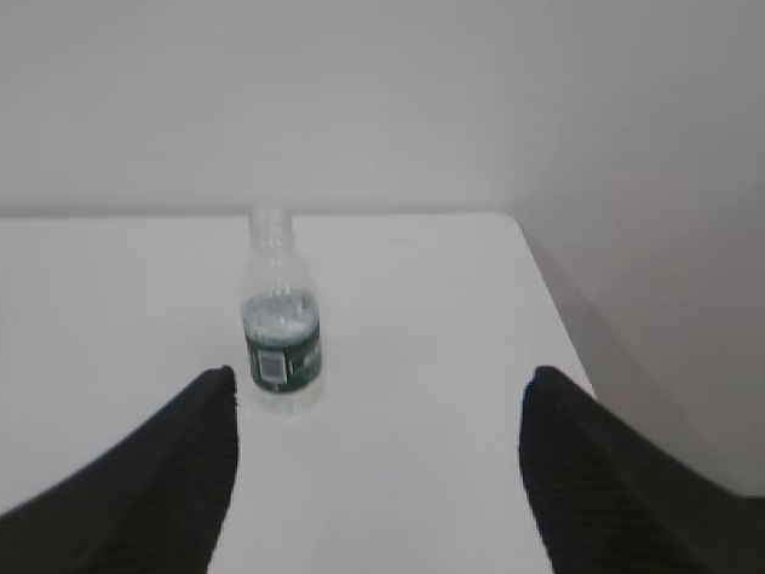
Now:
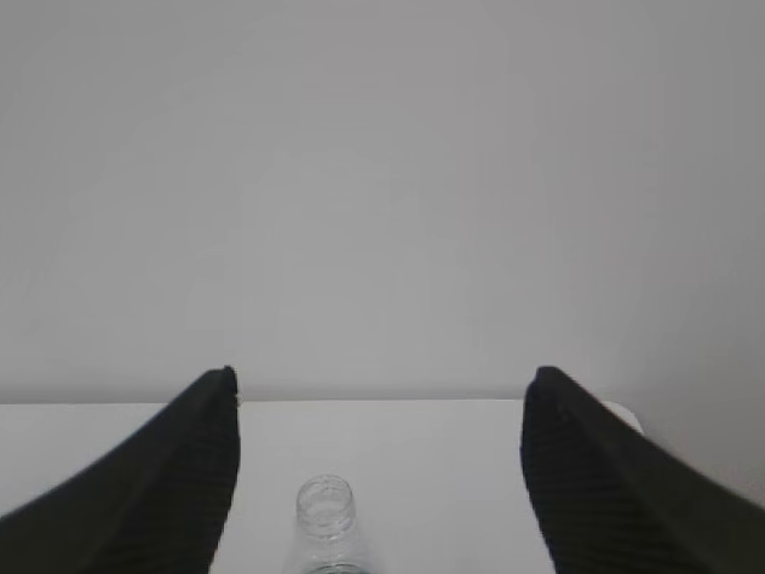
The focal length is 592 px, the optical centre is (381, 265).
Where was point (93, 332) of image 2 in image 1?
[58, 148]
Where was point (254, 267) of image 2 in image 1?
[203, 89]
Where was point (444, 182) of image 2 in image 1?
[368, 15]
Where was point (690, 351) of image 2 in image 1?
[562, 175]
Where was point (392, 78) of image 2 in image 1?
out of view
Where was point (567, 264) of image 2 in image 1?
[467, 96]
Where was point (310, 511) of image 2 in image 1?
[259, 229]
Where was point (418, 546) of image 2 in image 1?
[340, 305]
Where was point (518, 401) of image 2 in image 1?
[426, 216]
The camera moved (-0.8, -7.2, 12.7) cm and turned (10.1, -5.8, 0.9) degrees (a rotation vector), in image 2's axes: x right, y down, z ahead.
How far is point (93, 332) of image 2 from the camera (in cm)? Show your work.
Match in image 1: (58, 148)
Lens distortion: small
With the camera's turn undone = (58, 148) rotated by (-10.1, 5.8, -0.9) degrees = (136, 261)
Disparity in y = 261 - 332 = -71 px
Pixels from centre = 261 - 265 = -4 px
Depth = (focal length · move down - pixels from centre · move ahead) / disparity = (592 · (-7.2) - (-4) · 12.7) / (-71) = (-4262.4 - (-50.8)) / (-71) = -4211.6 / (-71) = 59.3 cm
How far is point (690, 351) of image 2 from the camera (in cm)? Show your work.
Match in image 1: (562, 175)
Lens distortion: small
With the camera's turn undone = (562, 175) rotated by (-10.1, 5.8, -0.9) degrees = (627, 275)
Disparity in y = 275 - 351 = -76 px
Pixels from centre = 275 - 265 = 10 px
Depth = (focal length · move down - pixels from centre · move ahead) / disparity = (592 · (-7.2) - 10 · 12.7) / (-76) = (-4262.4 - 127) / (-76) = -4389.4 / (-76) = 57.8 cm
